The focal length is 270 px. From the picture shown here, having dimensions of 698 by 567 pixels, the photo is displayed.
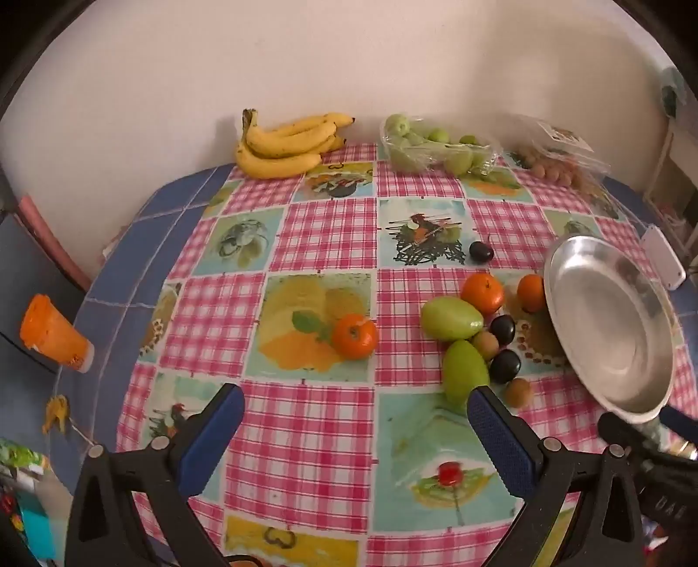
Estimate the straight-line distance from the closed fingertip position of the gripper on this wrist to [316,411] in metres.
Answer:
0.101

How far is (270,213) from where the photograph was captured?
358 mm

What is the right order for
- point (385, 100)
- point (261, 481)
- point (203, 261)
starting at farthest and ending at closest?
point (385, 100)
point (203, 261)
point (261, 481)

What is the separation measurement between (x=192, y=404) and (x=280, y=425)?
101mm

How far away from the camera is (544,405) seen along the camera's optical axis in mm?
184

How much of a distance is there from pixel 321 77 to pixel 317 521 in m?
0.622

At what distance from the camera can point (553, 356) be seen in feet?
0.675

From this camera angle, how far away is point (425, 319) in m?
0.221

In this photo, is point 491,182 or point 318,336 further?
point 491,182

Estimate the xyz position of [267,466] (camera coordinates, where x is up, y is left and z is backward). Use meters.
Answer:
(-0.132, 0.071, -0.186)

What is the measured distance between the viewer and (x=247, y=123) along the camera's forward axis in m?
0.385

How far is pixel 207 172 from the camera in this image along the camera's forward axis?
0.504 m

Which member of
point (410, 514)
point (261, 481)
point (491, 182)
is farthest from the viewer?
point (491, 182)

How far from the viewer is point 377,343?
8.91 inches

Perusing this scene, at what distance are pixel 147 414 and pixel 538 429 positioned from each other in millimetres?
391

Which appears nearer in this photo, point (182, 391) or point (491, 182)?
point (182, 391)

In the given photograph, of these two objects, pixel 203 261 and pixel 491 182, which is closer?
pixel 203 261

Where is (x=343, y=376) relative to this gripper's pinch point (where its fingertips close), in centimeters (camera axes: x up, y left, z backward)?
(-2.5, 0.9, -9.5)

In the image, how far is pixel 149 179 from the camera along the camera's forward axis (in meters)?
0.512

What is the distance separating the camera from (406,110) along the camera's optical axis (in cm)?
39.9

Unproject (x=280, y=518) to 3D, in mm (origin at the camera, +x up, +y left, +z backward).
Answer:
(-171, 59, -160)

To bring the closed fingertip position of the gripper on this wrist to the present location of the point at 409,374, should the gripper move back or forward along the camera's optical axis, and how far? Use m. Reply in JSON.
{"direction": "forward", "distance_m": 0.089}

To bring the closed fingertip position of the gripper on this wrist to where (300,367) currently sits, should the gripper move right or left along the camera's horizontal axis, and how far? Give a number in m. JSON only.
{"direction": "left", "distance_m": 0.047}

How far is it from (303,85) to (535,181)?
1.504 ft

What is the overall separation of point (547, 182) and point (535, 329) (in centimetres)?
32.9

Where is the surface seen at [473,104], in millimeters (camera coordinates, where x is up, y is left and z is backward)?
(385, -229, -365)

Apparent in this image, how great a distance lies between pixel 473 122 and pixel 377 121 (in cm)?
19.1
